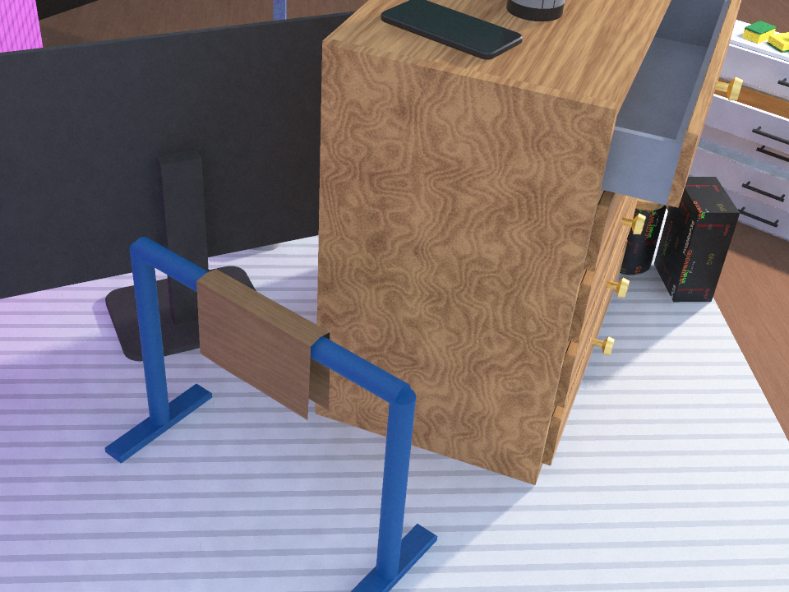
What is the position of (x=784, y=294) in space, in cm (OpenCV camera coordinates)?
(114.1, -0.4, 297.6)

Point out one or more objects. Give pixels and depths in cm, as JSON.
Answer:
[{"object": "monitor", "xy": [159, 158], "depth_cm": 134.5}, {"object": "box", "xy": [696, 240], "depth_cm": 155.9}]

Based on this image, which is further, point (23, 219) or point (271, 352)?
point (23, 219)

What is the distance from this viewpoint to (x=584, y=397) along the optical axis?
1.441 m

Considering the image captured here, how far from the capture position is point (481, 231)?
1114mm

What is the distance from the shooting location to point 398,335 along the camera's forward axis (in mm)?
1245

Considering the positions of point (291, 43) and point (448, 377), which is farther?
point (291, 43)

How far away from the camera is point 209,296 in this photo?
110.3 centimetres

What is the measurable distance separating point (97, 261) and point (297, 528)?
0.477m

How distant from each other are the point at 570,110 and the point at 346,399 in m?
0.527

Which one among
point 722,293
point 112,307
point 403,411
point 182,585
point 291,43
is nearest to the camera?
point 403,411

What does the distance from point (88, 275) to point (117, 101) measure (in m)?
0.266

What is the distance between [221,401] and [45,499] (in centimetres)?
26.3

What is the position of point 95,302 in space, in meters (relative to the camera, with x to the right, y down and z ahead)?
(-0.453, 0.009, 1.542)

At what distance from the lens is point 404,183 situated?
111.6cm

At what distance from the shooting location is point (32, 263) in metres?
1.368

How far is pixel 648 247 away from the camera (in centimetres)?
164.8

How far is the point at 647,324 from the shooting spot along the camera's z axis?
1582 millimetres
